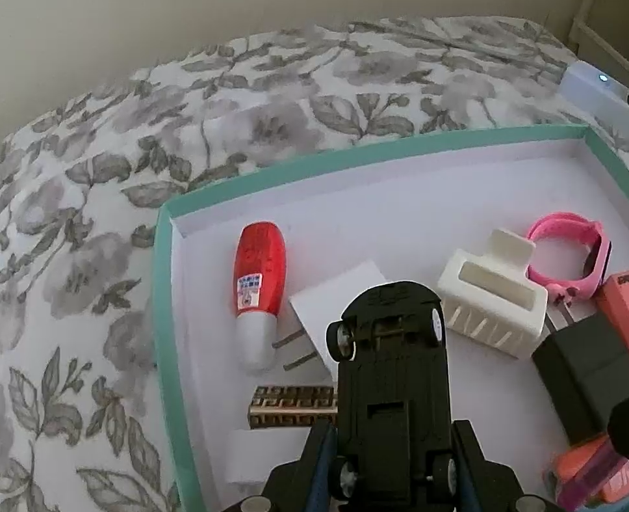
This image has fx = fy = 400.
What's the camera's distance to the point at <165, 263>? about 0.203m
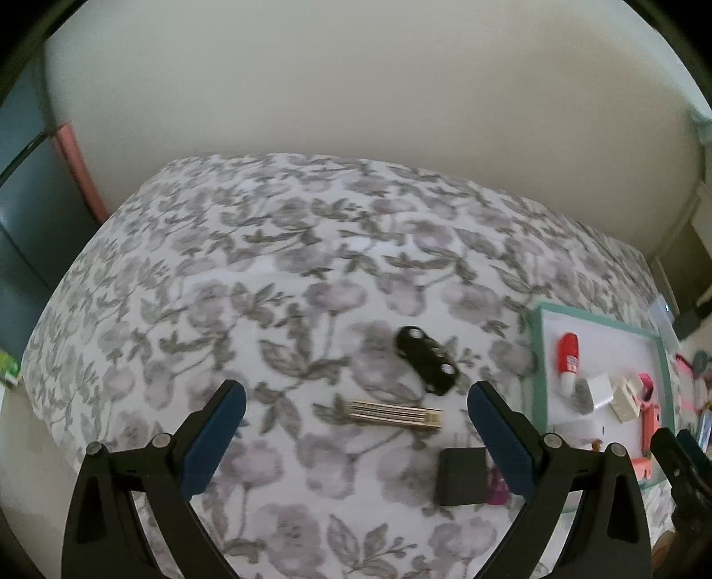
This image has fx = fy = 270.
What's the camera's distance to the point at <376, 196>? about 0.407m
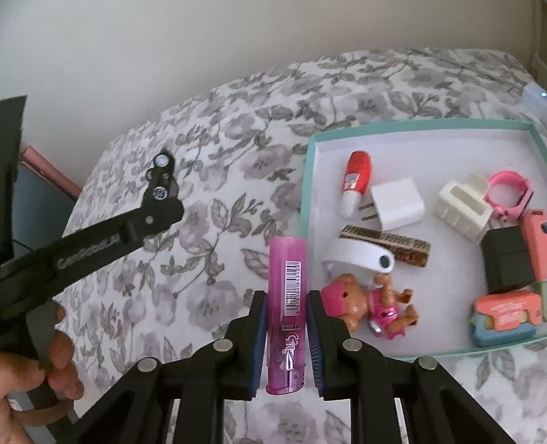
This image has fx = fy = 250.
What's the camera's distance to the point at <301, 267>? about 0.117m
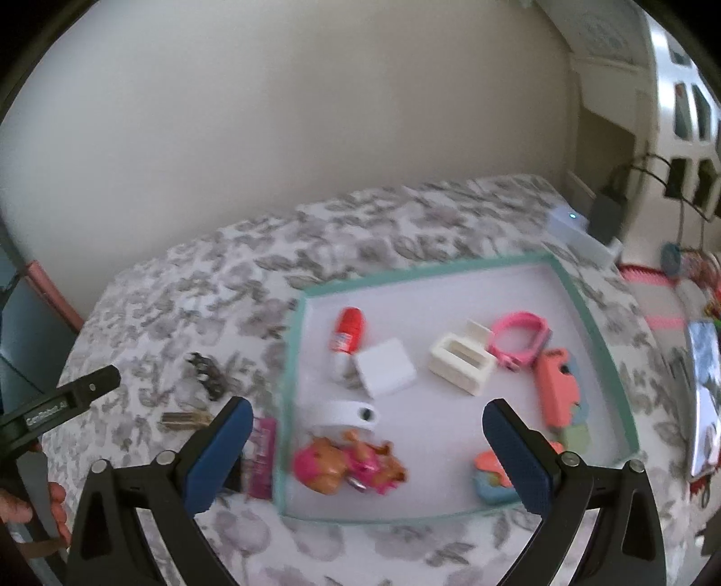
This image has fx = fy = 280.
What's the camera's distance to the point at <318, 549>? about 0.162m
